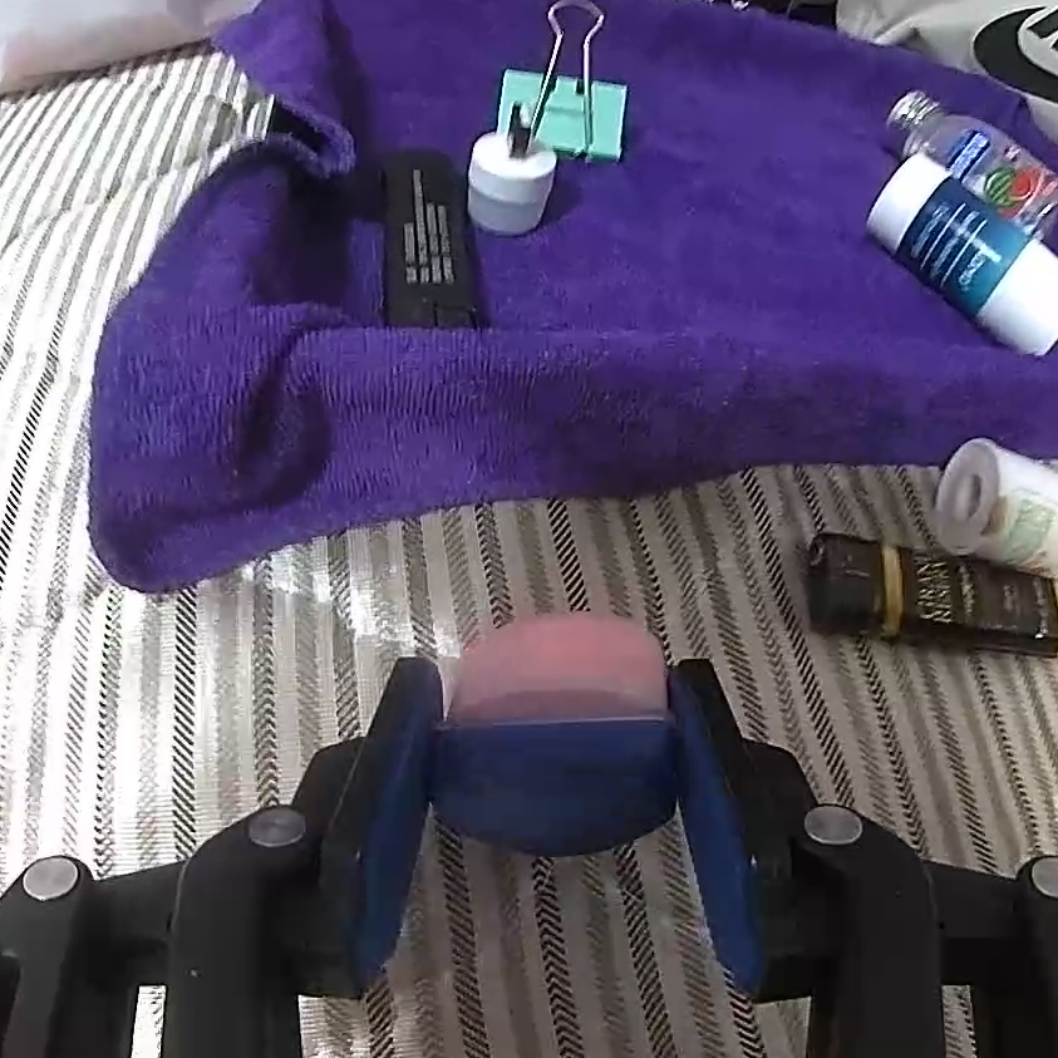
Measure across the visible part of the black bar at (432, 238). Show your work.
Actual span ≈ 2.3 cm
Edge pixels: (383, 241), (472, 237)
Span in pixels = √((472 − 383)² + (241 − 237)²) = 89 px
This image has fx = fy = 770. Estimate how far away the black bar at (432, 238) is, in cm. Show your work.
Distance = focal length × actual span / span in pixels = 770 × 2.3 / 89 = 19.9 cm
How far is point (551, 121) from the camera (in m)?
0.230
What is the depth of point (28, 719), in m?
0.119
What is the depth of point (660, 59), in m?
0.275
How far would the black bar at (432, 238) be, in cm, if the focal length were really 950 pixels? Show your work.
Distance = focal length × actual span / span in pixels = 950 × 2.3 / 89 = 24.6 cm
